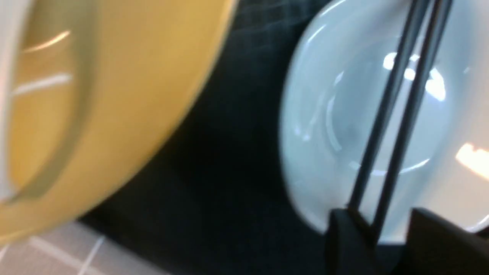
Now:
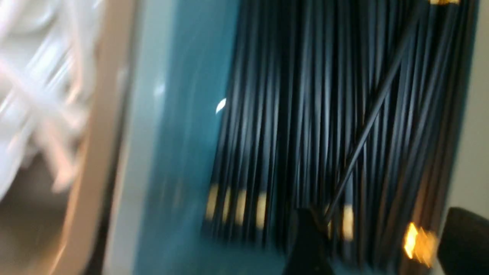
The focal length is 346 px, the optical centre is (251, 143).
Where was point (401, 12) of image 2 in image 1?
out of view
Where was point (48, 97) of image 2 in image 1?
out of view
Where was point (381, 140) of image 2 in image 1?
out of view
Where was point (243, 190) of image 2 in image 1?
out of view
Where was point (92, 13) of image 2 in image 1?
out of view
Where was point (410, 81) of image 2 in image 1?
out of view
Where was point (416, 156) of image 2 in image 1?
out of view
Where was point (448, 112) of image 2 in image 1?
out of view
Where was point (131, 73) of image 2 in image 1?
out of view
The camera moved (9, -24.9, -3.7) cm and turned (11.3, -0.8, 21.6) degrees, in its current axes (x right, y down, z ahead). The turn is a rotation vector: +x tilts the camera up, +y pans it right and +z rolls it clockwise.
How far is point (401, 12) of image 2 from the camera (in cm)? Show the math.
Match in image 1: out of view, so can't triangulate
Depth: about 24.0 cm
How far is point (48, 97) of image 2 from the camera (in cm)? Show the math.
Match in image 1: out of view, so can't triangulate
Depth: about 19.8 cm
